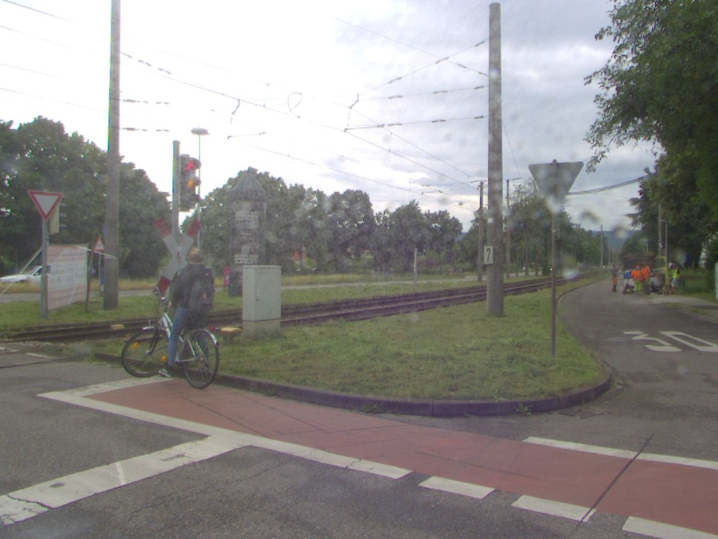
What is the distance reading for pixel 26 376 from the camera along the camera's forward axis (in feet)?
28.4

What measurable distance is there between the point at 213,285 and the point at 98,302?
1431cm

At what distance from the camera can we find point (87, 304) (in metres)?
18.3

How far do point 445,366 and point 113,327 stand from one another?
35.5ft

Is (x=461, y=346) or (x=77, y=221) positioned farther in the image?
(x=77, y=221)

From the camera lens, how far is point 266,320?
11.8 m

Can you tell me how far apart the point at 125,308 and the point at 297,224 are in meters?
55.1

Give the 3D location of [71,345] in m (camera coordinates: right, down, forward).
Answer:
(-5.33, 1.36, 11.84)

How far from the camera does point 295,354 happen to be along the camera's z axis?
929 centimetres

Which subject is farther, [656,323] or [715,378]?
[656,323]

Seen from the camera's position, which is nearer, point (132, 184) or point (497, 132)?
point (497, 132)

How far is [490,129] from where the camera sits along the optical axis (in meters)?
17.8

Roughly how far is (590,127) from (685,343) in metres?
13.7

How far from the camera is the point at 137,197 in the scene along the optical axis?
59.4 meters

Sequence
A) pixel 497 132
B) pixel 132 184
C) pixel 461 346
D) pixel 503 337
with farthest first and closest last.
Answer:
pixel 132 184, pixel 497 132, pixel 503 337, pixel 461 346

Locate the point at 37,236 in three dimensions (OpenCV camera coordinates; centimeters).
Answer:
(-2773, -282, 5510)

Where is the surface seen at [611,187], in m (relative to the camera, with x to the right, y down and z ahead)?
(21.03, -6.54, 49.89)

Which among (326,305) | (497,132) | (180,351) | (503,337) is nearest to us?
(180,351)

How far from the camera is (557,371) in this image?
8434 millimetres

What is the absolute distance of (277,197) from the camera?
73.5 metres

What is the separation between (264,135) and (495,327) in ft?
30.0

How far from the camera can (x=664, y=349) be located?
11892 mm

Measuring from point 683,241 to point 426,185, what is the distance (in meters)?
33.5
